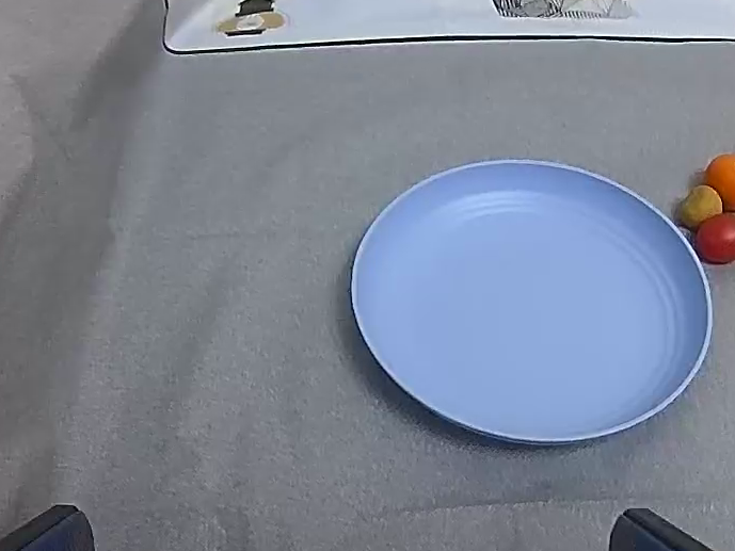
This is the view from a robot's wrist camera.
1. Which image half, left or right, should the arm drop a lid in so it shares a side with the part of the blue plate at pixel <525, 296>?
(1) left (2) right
2
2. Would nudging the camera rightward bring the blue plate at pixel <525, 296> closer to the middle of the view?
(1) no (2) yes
2
